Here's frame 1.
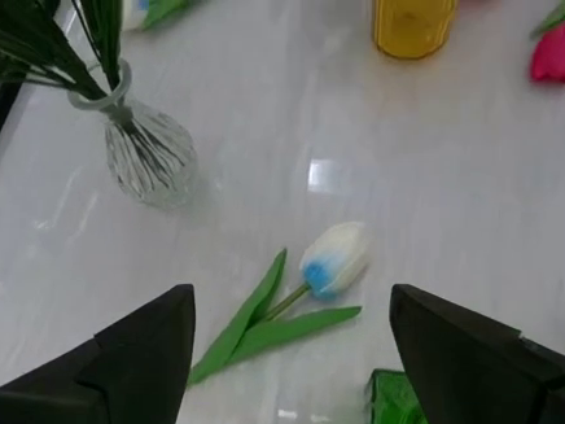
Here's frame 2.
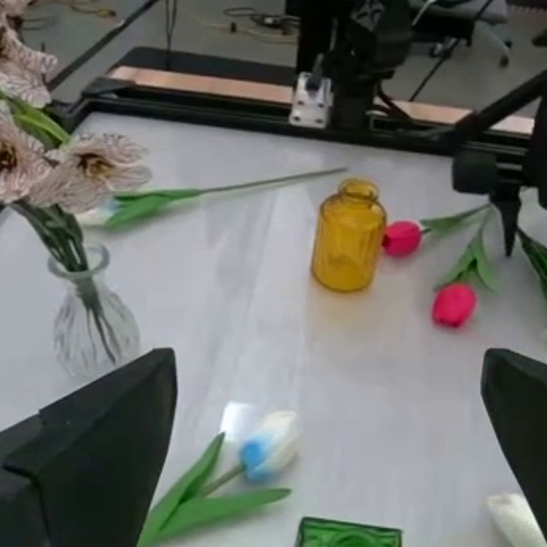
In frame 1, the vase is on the left.
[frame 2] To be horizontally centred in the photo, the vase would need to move right.
